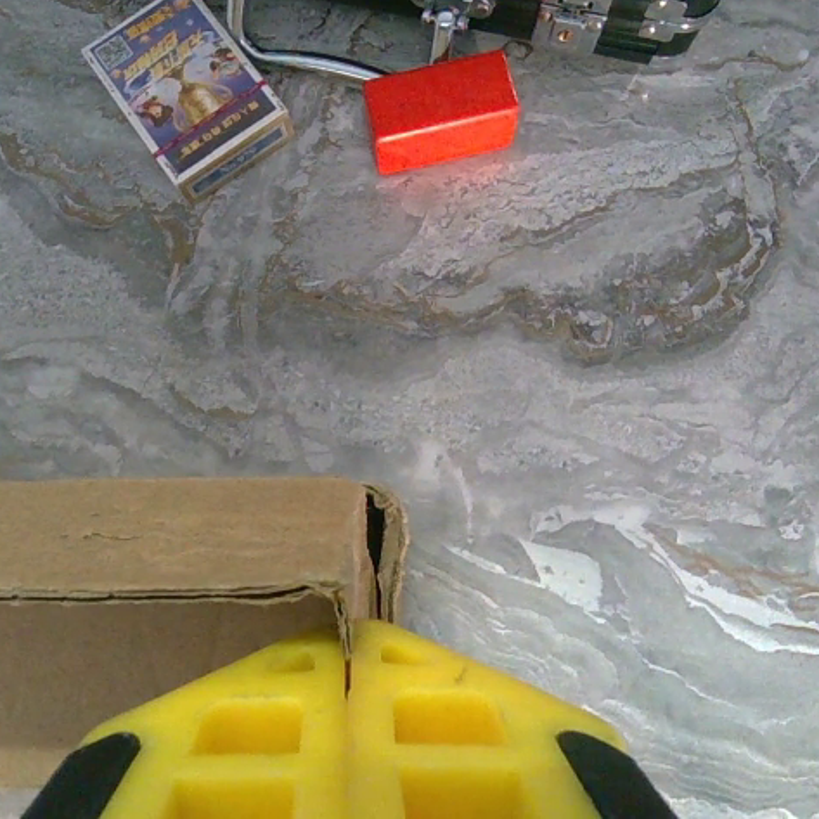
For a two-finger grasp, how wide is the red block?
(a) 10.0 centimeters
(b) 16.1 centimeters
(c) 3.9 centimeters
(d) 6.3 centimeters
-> c
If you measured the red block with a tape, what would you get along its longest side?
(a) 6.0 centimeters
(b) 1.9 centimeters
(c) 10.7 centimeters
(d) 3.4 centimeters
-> a
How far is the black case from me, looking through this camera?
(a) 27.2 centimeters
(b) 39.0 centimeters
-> a
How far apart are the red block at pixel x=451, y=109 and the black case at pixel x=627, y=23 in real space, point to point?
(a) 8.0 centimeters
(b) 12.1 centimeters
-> a
